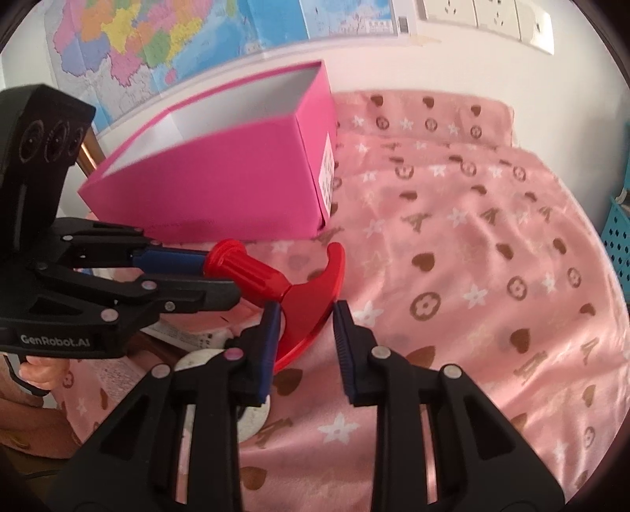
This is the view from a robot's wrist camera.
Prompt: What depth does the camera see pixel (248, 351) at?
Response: approximately 3.2 inches

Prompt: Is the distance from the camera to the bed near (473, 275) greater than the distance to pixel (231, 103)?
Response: nope

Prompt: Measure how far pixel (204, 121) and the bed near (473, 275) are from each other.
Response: approximately 17.4 inches

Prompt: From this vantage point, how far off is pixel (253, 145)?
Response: approximately 5.4 inches

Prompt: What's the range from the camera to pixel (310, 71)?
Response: approximately 11.0 inches

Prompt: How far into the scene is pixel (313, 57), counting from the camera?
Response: approximately 11.4 inches

